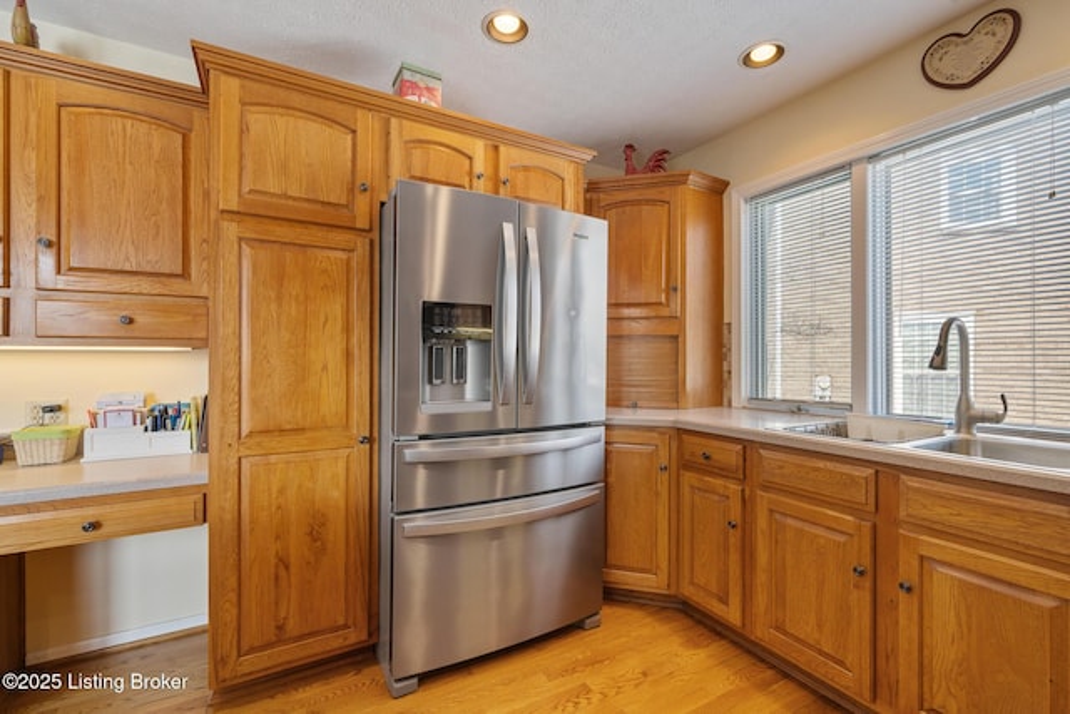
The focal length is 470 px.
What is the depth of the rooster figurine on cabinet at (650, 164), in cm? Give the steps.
Edge pixels: (623, 155), (670, 155)
True size ≈ 28.3 cm
Size in pixels = 670 - 623 = 47 px
Depth = focal length * true size / size in pixels = 470 * 28.3 / 47 = 283.0 cm
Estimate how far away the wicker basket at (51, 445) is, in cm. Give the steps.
Edge pixels: (12, 446), (81, 442)
True size ≈ 23.8 cm
Size in pixels = sqrt((81 - 12)^2 + (446 - 442)^2) = 69 px
Depth = focal length * true size / size in pixels = 470 * 23.8 / 69 = 162.1 cm
